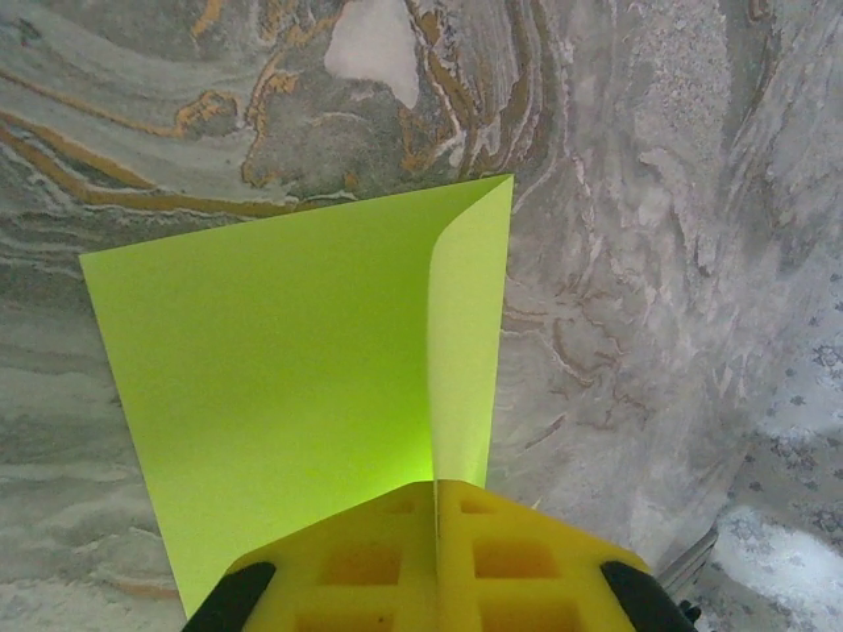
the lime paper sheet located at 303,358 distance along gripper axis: 2.0 centimetres
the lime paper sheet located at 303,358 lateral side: left
